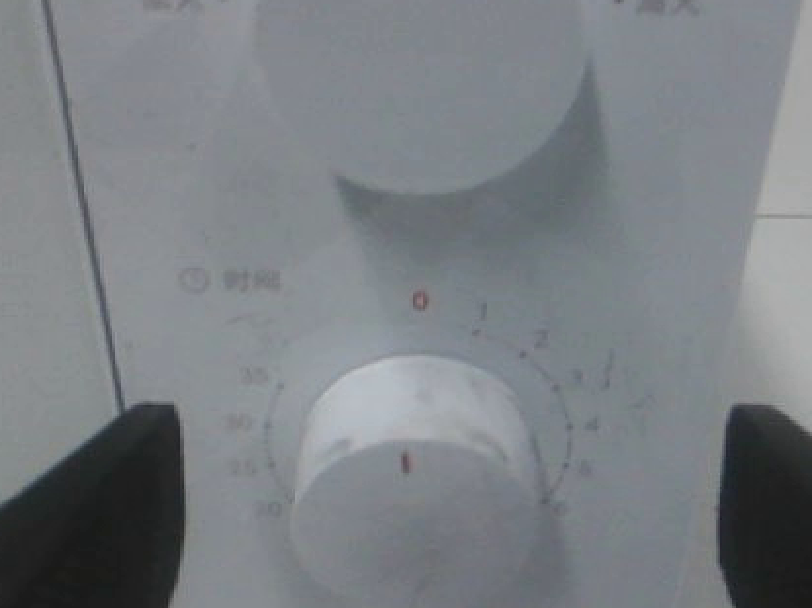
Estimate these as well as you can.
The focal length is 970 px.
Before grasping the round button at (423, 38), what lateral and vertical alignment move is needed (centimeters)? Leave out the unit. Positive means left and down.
+0.4, -5.2

